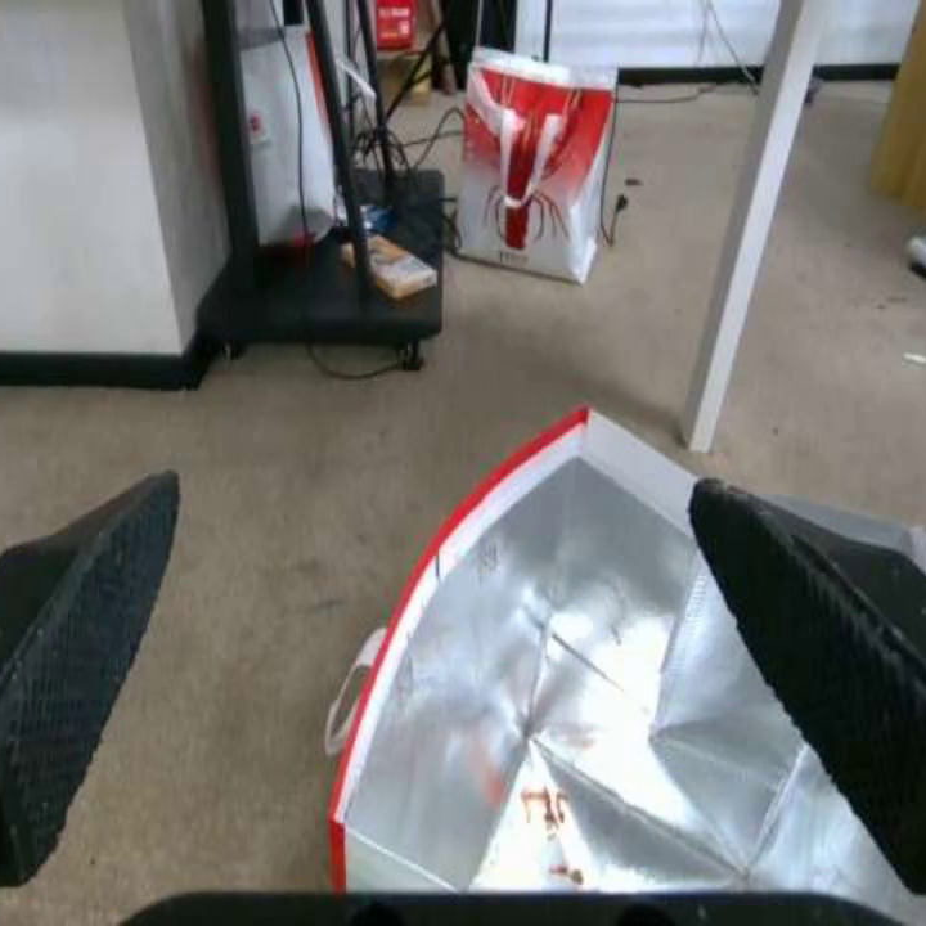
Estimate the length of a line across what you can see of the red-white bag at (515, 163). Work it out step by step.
True size: about 26.8 cm
Edges: (463, 157), (601, 173)
Apparent size = sqrt((601 - 463)^2 + (173 - 157)^2) = 139 px
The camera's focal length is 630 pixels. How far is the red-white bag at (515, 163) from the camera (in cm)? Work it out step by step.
Depth = focal length * true size / apparent size = 630 * 26.8 / 139 = 121.5 cm
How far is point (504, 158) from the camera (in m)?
1.21
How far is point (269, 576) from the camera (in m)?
0.74
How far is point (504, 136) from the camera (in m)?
1.20
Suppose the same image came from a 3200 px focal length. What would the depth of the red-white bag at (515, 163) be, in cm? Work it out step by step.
Depth = focal length * true size / apparent size = 3200 * 26.8 / 139 = 617.0 cm
